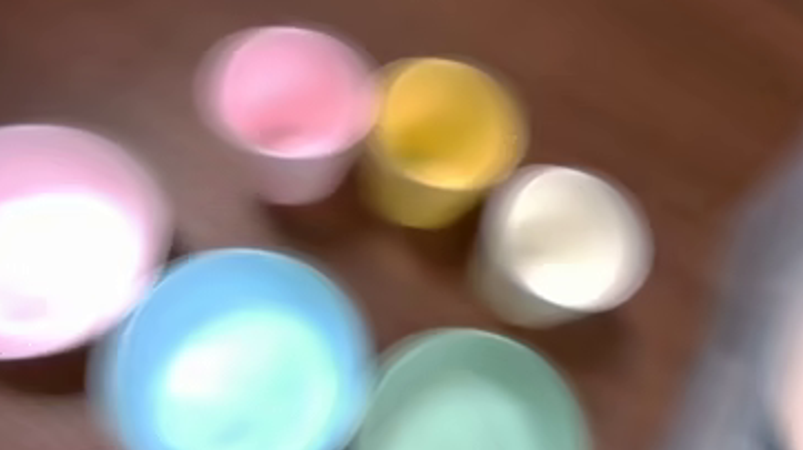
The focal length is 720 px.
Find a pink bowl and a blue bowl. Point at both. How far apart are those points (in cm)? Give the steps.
Pink bowl: pixel (16, 236), depth ≈ 37.2 cm
Blue bowl: pixel (234, 369), depth ≈ 38.2 cm
Difference across the image ≈ 13.1 cm
Depth difference = 38.2 − 37.2 = 1.0 cm
Total distance = √(difference across the image² + depth difference²) = √(13.1² + 1.0²) = 13.1 cm
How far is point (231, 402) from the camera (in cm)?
37.6
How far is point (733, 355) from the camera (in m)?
0.459
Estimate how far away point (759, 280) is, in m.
0.485
